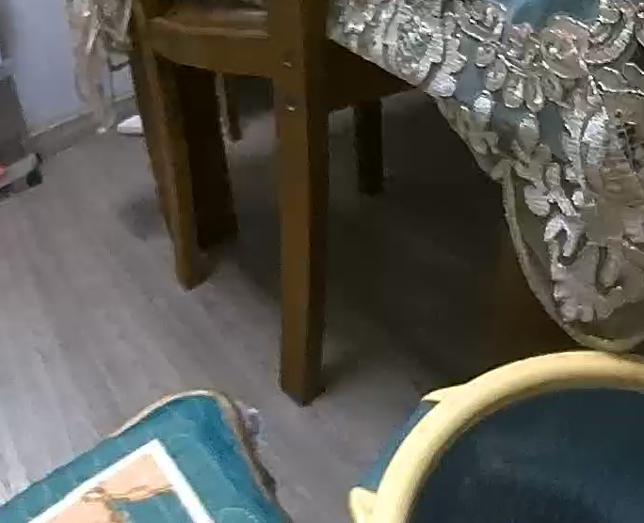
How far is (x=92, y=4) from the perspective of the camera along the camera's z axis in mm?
711

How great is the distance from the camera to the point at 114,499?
0.949 ft

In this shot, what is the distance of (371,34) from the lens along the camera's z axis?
1.219 feet

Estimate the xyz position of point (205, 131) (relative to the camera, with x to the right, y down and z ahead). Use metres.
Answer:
(-0.167, -0.191, 0.809)

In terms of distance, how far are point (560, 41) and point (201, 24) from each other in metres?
0.40

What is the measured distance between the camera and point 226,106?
1343mm

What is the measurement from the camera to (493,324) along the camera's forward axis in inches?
15.52

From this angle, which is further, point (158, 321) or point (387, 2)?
point (158, 321)

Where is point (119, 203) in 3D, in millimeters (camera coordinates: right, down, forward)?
(-413, -132, 1138)

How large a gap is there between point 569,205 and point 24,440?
26.38 inches

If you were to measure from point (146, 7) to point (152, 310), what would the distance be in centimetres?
42.5

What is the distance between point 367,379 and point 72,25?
2.176 feet

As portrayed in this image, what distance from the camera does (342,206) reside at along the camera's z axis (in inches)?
40.02

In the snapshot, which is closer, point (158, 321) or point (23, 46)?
point (158, 321)

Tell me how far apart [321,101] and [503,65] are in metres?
0.20

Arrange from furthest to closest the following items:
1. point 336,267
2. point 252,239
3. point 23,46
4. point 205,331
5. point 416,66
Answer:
point 23,46 → point 252,239 → point 336,267 → point 205,331 → point 416,66

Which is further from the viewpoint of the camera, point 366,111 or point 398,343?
point 366,111

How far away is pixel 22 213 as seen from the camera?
1.19 metres

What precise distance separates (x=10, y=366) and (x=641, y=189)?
82.3cm

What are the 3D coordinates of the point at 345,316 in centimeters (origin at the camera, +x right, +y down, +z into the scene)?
(3.1, 7.3, 76.9)

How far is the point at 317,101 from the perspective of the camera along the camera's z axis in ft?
1.51

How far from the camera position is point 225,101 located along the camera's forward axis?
1346mm

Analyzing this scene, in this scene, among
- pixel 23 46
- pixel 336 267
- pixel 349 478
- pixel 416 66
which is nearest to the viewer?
pixel 416 66
